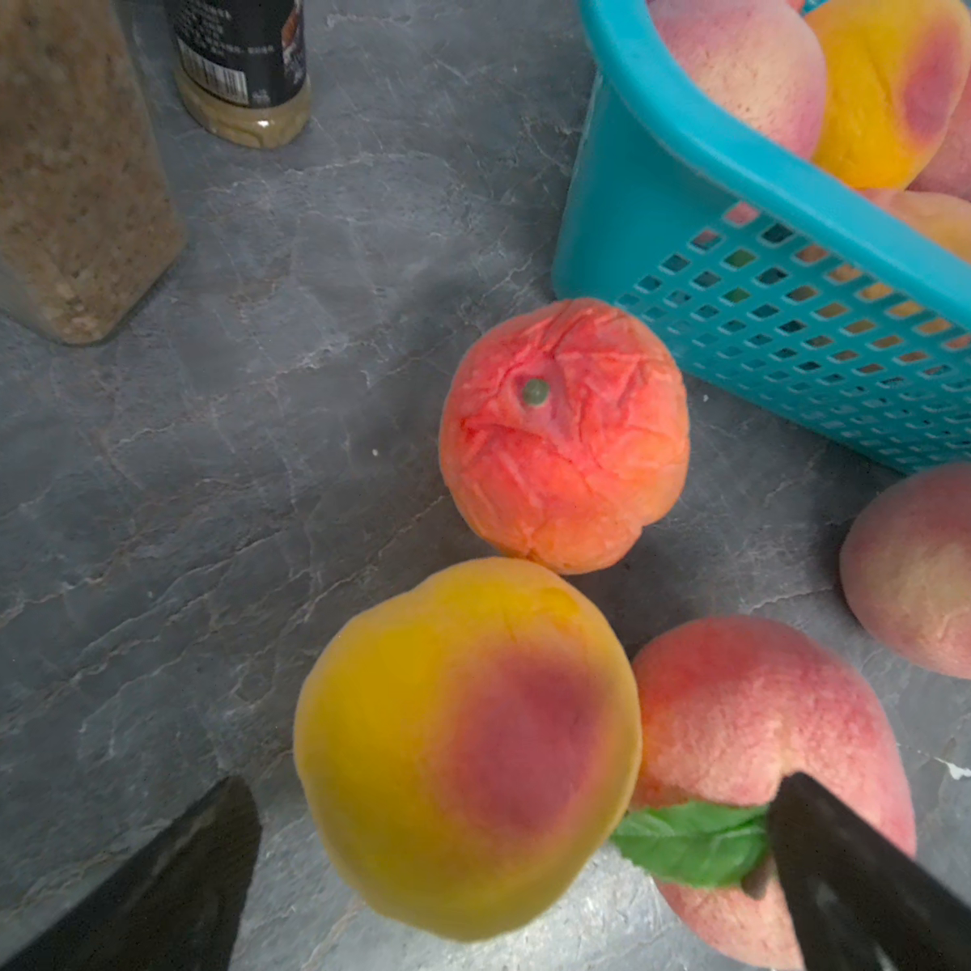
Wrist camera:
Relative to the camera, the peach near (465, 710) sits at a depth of 9.9 cm.
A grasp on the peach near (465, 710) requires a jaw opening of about 6.8 cm.
